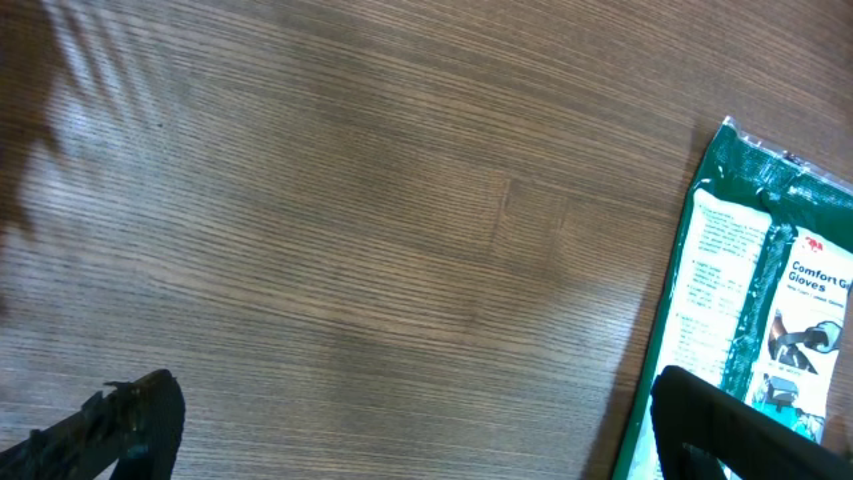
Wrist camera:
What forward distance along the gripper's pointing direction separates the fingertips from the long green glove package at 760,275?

15.7cm

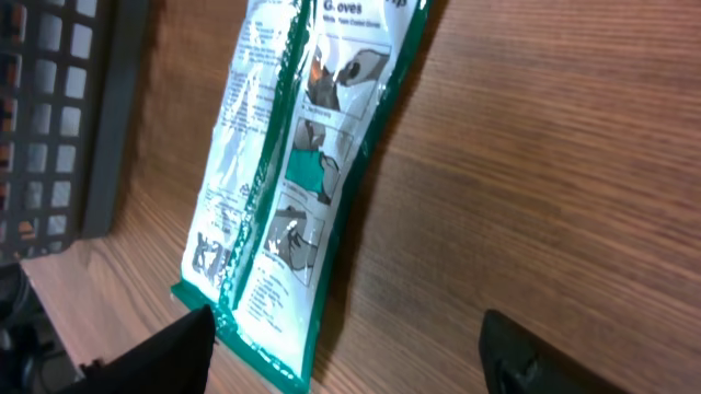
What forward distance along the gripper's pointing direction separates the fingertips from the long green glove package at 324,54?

13.8cm

